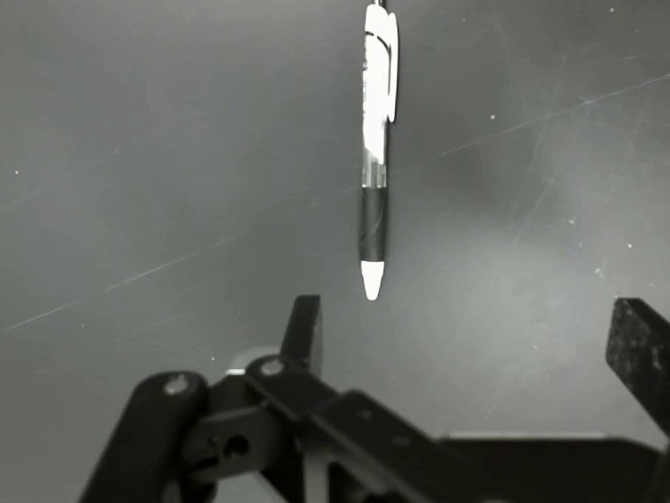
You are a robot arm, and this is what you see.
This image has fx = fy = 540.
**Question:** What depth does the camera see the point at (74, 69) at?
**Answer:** 25.9 cm

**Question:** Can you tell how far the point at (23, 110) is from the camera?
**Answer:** 26.6 cm

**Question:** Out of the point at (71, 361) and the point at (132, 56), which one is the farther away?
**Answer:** the point at (71, 361)

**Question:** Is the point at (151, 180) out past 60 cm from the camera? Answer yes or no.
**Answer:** no

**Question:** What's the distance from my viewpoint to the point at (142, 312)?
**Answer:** 28.1 cm

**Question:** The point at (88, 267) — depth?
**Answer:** 28.0 cm

